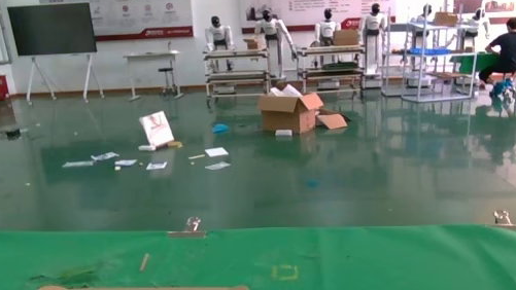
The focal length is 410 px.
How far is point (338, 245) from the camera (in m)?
0.704
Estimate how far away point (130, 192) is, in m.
3.095
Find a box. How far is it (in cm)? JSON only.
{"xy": [283, 112], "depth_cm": 431.3}
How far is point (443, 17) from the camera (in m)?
6.159
